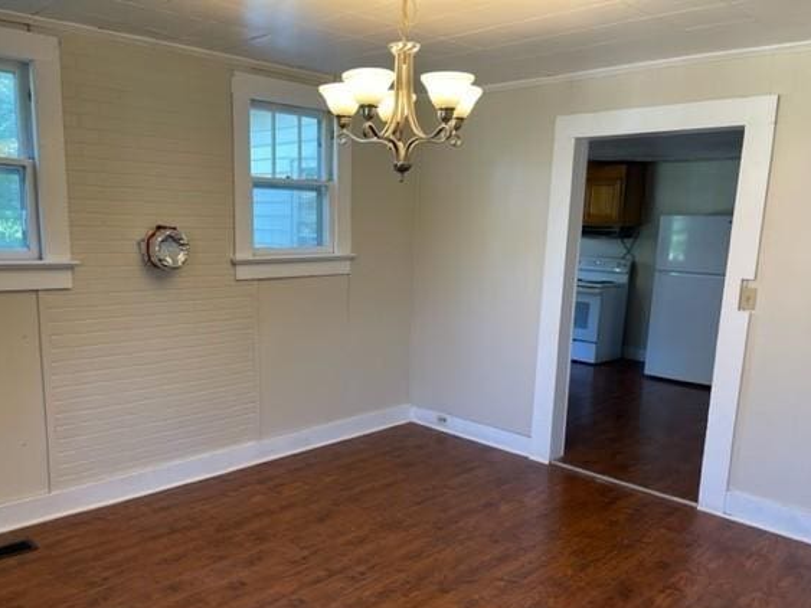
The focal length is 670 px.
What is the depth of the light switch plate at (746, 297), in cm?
339.1
